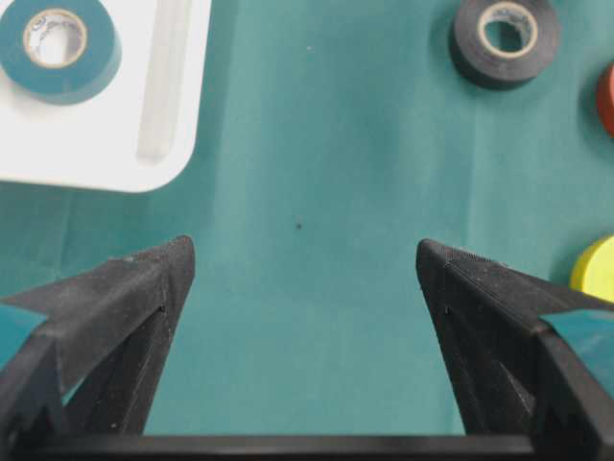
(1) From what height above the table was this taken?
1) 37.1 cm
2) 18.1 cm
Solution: 1
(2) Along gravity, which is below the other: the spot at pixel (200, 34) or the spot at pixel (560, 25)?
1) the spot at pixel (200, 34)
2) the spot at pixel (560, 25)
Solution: 2
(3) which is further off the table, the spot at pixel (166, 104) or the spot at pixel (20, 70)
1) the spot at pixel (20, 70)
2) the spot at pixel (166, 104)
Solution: 1
